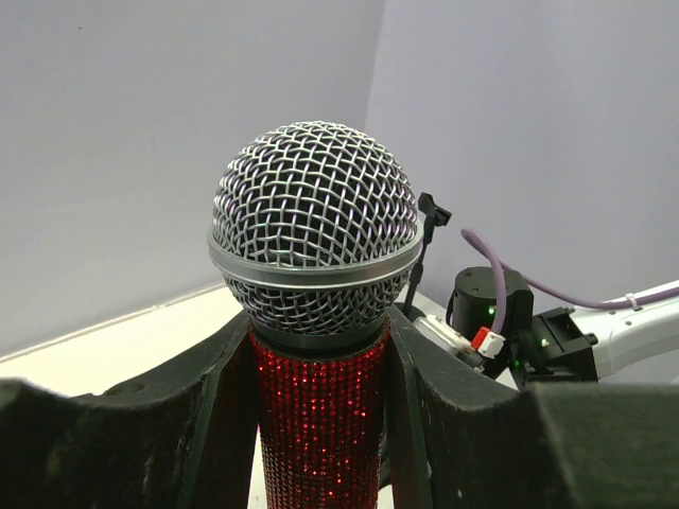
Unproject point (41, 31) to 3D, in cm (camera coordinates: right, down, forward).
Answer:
(-38.8, -29.5, 53.2)

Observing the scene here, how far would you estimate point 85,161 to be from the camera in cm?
63.6

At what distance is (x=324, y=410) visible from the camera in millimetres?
106

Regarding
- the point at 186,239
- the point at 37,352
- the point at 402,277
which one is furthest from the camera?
the point at 186,239

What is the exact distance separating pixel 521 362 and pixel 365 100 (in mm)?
801

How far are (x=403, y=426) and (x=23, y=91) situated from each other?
2.236 ft

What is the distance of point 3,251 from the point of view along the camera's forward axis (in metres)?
0.61

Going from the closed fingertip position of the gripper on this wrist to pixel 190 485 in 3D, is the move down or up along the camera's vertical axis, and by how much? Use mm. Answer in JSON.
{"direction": "down", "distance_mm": 20}

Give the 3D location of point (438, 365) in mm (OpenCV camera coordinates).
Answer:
(20, 22, 88)

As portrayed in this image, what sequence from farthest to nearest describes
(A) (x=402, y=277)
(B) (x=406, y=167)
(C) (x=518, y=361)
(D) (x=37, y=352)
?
(B) (x=406, y=167), (D) (x=37, y=352), (C) (x=518, y=361), (A) (x=402, y=277)

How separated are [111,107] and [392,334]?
0.68 metres

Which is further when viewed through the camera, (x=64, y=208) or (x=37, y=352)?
(x=37, y=352)

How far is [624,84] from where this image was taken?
67.3 cm

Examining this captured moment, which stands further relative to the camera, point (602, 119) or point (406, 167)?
point (406, 167)

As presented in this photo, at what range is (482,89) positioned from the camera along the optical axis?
834 mm

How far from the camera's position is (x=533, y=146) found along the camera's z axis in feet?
2.62

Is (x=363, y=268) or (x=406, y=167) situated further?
(x=406, y=167)

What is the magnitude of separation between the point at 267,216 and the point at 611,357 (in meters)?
0.43

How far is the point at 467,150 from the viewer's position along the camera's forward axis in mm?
892

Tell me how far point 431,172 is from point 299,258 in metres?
0.93

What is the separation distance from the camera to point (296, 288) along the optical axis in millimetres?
84

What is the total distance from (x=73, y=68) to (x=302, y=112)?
1.451ft

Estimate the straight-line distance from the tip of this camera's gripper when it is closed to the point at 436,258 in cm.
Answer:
90.5

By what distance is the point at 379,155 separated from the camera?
0.314 feet

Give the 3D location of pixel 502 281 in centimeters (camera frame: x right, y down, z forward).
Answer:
(14.9, 2.0, 38.5)

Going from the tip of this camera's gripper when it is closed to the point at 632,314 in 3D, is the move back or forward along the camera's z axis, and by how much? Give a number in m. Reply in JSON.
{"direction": "forward", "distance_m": 0.255}

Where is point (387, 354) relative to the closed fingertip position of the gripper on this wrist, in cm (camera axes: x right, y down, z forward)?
(1.9, 0.7, -3.7)
